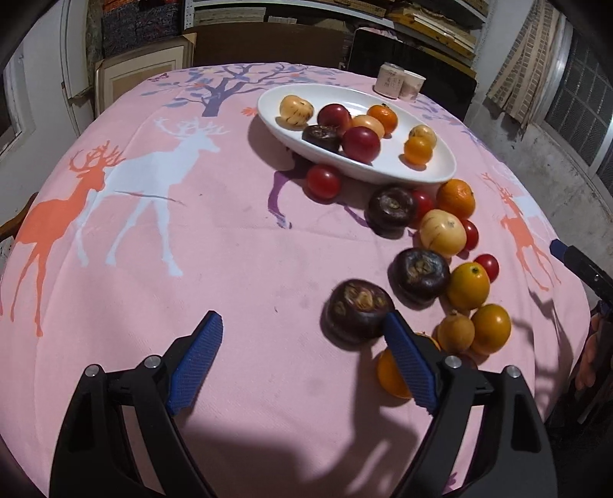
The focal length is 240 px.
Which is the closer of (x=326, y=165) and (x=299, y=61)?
(x=326, y=165)

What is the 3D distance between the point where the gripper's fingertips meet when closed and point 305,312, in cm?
0.8

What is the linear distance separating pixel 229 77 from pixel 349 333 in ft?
1.816

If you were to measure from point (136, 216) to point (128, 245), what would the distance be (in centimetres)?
2.9

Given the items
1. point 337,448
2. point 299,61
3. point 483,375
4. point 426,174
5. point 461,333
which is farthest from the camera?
point 299,61

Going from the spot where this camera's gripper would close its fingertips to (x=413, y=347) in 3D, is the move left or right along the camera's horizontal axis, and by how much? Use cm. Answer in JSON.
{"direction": "right", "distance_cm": 4.5}

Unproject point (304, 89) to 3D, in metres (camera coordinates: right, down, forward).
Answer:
(0.003, -0.246, 0.296)

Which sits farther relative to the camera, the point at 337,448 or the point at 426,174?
the point at 426,174

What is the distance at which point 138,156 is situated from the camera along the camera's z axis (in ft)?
0.623

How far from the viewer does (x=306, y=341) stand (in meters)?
0.127

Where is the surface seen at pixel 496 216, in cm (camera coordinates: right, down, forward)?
(26.6, -5.0, 23.9)

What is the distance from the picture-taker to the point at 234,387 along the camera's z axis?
10.3 centimetres

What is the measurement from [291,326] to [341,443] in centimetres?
7.4

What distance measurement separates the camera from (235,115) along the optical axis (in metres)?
0.269

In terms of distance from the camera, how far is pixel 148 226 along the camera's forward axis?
0.149 m

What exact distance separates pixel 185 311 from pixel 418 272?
0.492ft

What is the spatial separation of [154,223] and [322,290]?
0.434ft

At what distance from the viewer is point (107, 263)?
0.125 m

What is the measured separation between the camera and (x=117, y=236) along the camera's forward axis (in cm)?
13.9

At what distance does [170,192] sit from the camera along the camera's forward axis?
6.76 inches

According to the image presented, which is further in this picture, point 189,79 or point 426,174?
point 189,79

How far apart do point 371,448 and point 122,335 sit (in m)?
0.155

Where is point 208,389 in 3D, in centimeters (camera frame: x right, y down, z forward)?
(-4.8, 7.0, 9.9)

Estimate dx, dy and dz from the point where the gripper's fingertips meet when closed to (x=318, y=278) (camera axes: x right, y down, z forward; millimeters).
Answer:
(11, -18, 23)

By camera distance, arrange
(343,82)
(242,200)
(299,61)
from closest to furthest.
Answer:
(242,200) < (343,82) < (299,61)

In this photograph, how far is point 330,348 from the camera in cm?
12.7

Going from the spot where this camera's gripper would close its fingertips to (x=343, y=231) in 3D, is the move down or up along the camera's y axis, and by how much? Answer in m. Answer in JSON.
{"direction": "up", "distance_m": 0.051}
